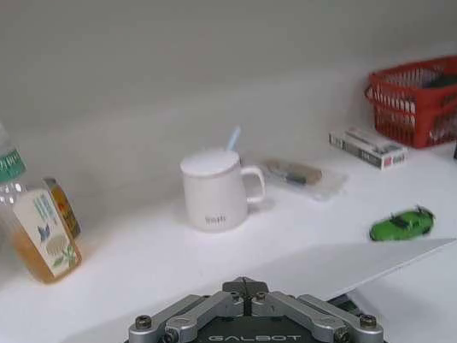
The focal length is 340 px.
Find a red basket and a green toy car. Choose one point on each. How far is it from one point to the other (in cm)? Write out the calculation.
Red basket: at (431, 99), depth ~ 55.8 cm
Green toy car: at (403, 224), depth ~ 42.3 cm
Gap in the image plane ~ 23.5 cm
Depth gap = 55.8 - 42.3 = 13.5 cm
Straight-line distance = sqrt(gap in the image plane**2 + depth gap**2) = sqrt(23.5**2 + 13.5**2) = 27.1 cm
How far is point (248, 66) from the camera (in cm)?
60.8
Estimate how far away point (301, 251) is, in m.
0.436
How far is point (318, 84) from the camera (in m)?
0.669
